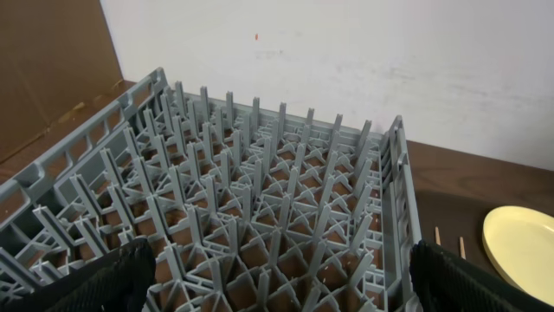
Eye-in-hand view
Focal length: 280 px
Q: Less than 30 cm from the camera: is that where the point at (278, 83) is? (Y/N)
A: N
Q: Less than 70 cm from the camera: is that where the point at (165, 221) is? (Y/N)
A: Y
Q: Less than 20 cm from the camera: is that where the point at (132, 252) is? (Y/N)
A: Y
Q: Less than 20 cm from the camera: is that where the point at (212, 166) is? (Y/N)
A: N
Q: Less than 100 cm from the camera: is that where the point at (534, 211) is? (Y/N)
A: Y
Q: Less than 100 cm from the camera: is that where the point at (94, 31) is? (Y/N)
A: Y
